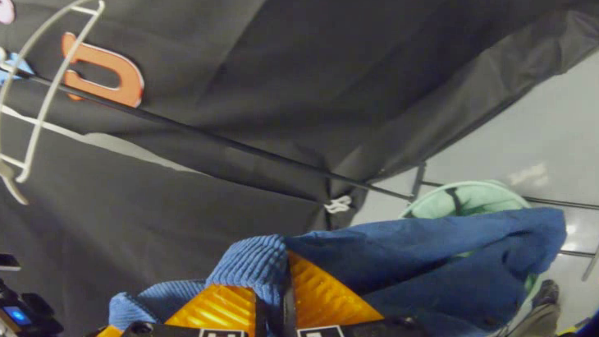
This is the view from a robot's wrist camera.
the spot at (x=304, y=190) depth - 36 in
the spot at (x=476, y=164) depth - 34 in
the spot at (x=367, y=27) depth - 20 in
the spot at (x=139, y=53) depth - 18 in
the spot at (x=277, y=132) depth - 28 in
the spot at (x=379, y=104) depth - 29 in
